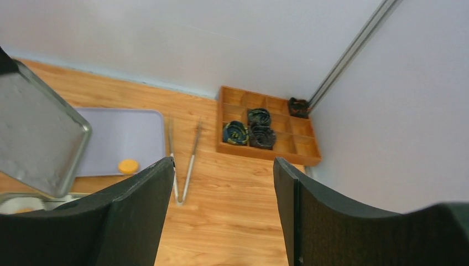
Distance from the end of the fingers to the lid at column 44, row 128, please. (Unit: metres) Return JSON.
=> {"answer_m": 0.421}
